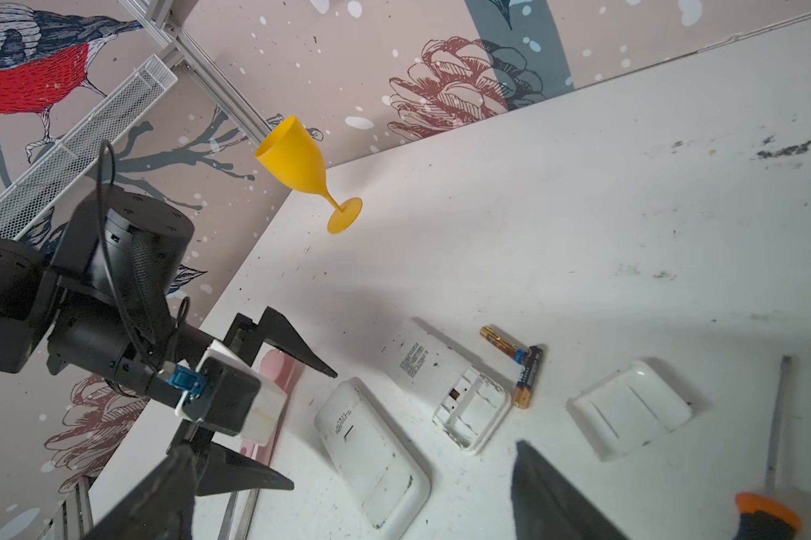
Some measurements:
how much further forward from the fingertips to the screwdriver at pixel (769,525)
1.1 inches

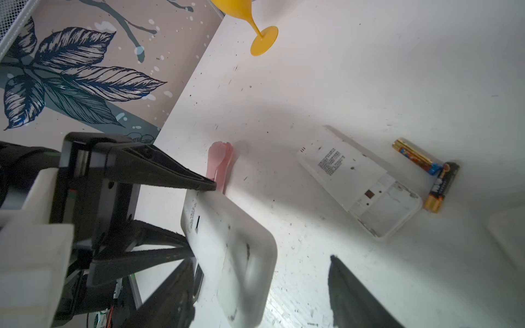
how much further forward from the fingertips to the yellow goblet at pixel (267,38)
16.6 inches

